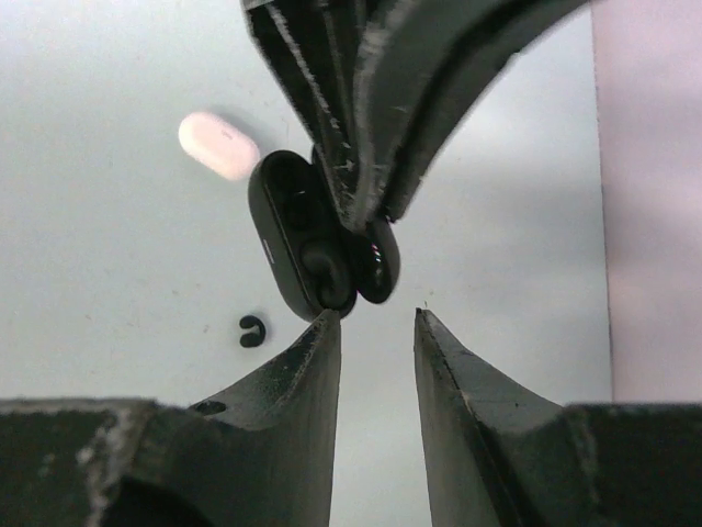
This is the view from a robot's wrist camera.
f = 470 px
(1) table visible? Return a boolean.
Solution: True
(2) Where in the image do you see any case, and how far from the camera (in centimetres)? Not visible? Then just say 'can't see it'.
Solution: [287, 225], 17.2cm
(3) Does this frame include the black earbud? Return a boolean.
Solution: True
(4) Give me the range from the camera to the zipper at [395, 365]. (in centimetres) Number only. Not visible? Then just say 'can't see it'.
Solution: can't see it
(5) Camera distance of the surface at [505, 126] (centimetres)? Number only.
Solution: 51.6
